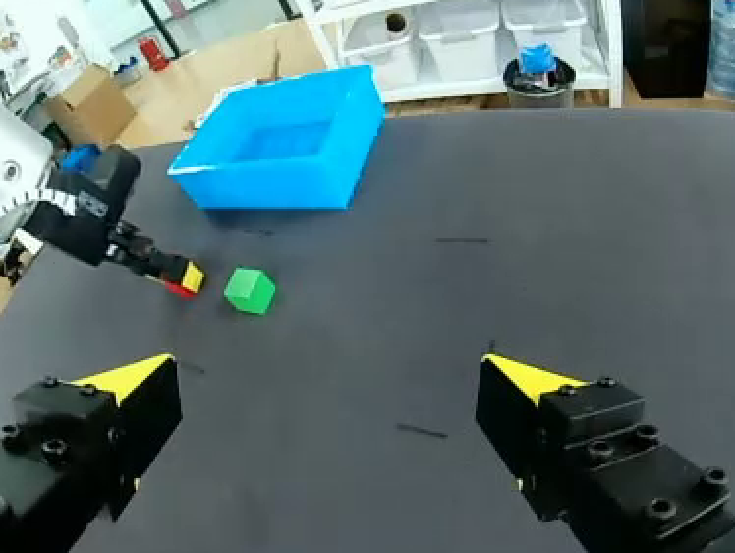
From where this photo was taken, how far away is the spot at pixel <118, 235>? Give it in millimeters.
318 mm
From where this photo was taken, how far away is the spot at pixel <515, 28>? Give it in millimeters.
1177 mm
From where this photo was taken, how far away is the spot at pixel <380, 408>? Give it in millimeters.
287 mm
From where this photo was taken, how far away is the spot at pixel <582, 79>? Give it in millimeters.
1249 mm
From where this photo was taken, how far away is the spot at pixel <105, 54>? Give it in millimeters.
3756 mm
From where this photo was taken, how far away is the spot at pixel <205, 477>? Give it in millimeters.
292 mm
